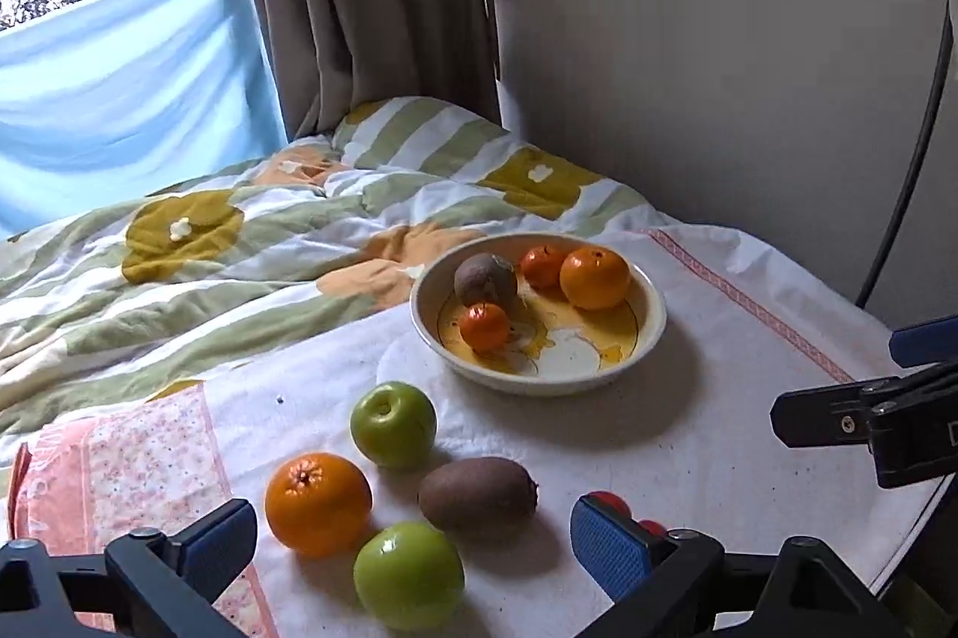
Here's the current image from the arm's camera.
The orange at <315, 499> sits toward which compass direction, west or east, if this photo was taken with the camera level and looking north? west
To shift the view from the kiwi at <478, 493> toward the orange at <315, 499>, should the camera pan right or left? left
